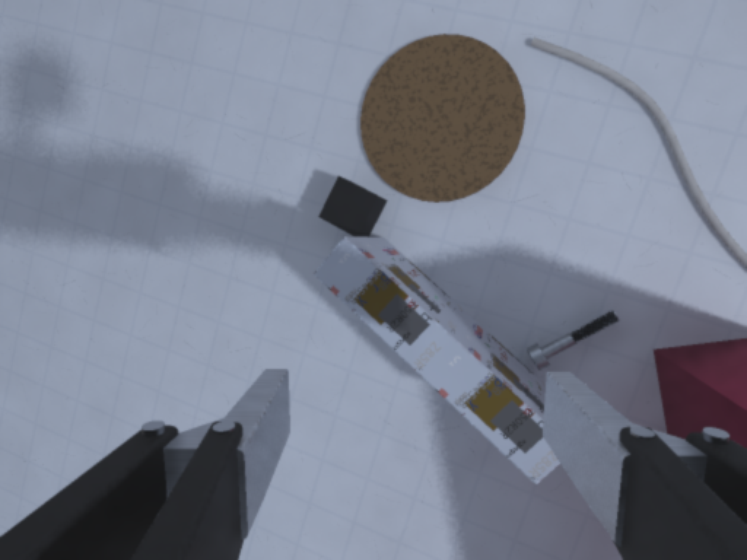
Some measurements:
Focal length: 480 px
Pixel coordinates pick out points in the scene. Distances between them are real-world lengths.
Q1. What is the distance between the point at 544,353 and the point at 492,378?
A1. 87 mm.

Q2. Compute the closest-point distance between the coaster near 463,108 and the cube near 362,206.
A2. 8 mm.

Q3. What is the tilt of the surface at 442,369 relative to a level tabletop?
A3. 0 deg.

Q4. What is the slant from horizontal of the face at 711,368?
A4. 90 deg.

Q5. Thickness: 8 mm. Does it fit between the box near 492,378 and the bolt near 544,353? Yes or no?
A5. No.

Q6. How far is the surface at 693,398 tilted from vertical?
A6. 0 deg.

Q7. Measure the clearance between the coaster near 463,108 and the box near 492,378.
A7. 31 mm.

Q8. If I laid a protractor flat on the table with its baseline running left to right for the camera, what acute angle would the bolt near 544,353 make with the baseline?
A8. 32 deg.

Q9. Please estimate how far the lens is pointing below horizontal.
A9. 76 deg.

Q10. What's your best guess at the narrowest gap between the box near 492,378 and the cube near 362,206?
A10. 8 mm.

